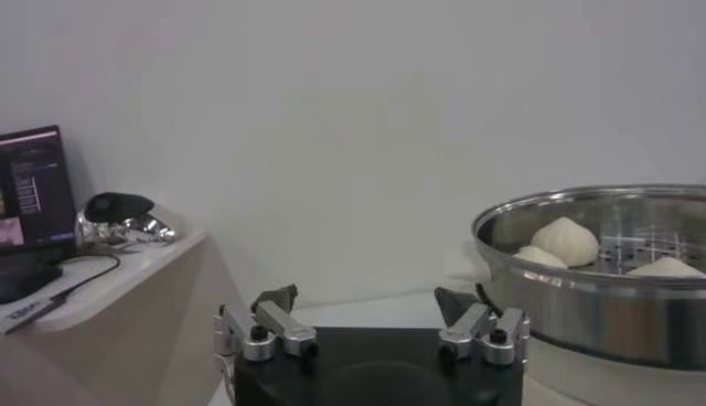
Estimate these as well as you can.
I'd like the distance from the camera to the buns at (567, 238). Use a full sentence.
The distance between the lens and the buns at (567, 238) is 18 inches.
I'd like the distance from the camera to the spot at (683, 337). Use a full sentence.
The distance between the lens and the spot at (683, 337) is 10 inches.
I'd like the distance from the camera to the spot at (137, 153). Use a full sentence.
The distance between the lens and the spot at (137, 153) is 28 inches.
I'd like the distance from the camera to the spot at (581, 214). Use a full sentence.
The distance between the lens and the spot at (581, 214) is 19 inches.
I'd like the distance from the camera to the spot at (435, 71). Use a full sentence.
The distance between the lens and the spot at (435, 71) is 26 inches.
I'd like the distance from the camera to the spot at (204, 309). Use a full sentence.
The distance between the lens and the spot at (204, 309) is 31 inches.
